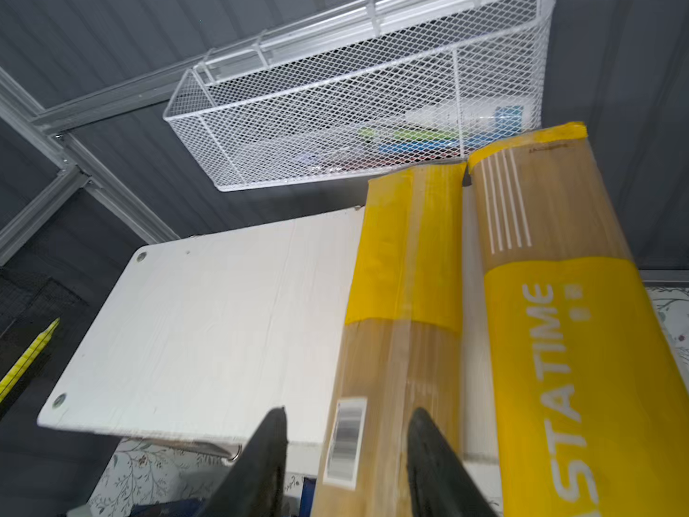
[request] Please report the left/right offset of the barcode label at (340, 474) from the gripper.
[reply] left: 0.2 centimeters
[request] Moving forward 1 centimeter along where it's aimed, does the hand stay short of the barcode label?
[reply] yes
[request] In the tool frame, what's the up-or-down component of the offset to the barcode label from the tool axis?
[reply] down: 7.9 centimeters
